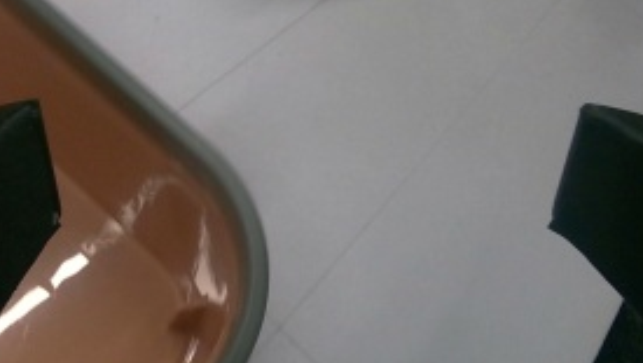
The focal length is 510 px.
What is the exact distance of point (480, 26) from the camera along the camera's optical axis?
290 mm

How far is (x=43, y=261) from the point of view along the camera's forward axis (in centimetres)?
17.1

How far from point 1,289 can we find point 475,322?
0.613 feet

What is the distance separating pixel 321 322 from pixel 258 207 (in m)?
0.051

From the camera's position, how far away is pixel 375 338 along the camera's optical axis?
19.9cm

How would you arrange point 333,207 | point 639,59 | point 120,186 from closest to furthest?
point 120,186 → point 333,207 → point 639,59

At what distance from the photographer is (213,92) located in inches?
8.68

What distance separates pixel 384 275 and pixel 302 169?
5.5 centimetres

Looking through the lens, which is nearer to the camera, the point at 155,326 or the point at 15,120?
the point at 15,120

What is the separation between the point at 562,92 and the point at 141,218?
23.4cm

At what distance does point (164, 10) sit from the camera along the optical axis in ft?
0.756

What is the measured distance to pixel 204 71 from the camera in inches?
8.80

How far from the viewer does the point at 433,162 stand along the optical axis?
0.242 m

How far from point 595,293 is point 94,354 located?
21.2 centimetres

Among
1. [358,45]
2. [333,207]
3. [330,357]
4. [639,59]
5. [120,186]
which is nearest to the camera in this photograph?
[120,186]

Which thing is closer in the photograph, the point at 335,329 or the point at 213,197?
the point at 213,197

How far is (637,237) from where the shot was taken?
0.259ft

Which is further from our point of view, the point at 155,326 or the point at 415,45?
the point at 415,45

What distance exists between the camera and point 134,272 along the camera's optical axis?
17.9 centimetres

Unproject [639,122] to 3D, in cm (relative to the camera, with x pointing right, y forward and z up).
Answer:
(4.9, 8.3, 0.9)

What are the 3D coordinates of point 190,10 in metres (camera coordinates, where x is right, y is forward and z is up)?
(-0.063, 0.235, 0.082)

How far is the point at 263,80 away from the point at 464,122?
0.334 ft

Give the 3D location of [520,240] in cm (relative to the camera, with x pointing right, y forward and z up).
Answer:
(8.9, 23.9, -2.6)
